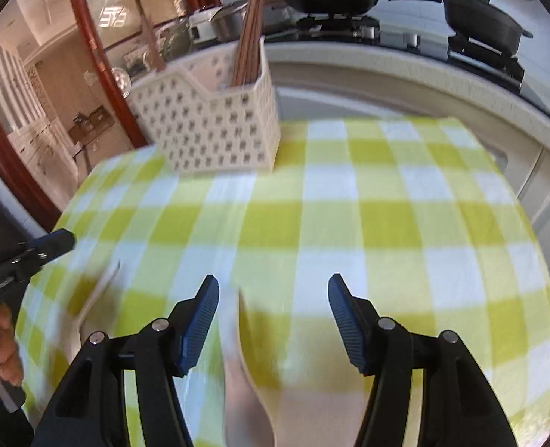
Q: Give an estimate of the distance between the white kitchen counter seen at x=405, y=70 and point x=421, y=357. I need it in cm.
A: 41.3
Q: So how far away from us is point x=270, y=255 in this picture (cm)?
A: 19.8
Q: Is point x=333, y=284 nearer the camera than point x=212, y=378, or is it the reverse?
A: point x=333, y=284
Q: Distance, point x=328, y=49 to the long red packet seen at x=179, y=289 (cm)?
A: not found
